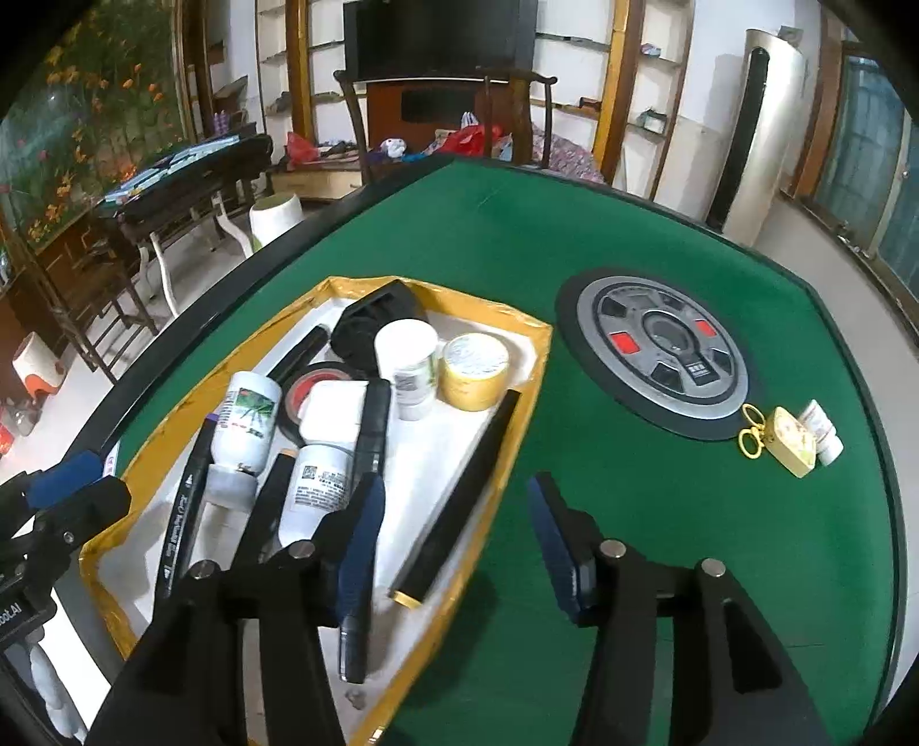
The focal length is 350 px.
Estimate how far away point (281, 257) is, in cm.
33.6
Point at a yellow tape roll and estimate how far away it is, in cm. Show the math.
Location: (477, 361)
Edges: (472, 410), (478, 333)
Span in the image = √((478 − 472)² + (410 − 333)²) = 77 px
Physical span ≈ 4.9 cm
Distance = focal length × physical span / span in the image = 350 × 4.9 / 77 = 22.3 cm
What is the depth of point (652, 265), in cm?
37.6
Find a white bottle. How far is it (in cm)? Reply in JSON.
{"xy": [247, 412], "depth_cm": 16.6}
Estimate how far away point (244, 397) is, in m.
0.17
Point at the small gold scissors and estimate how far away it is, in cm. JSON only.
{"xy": [757, 423], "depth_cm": 22.6}
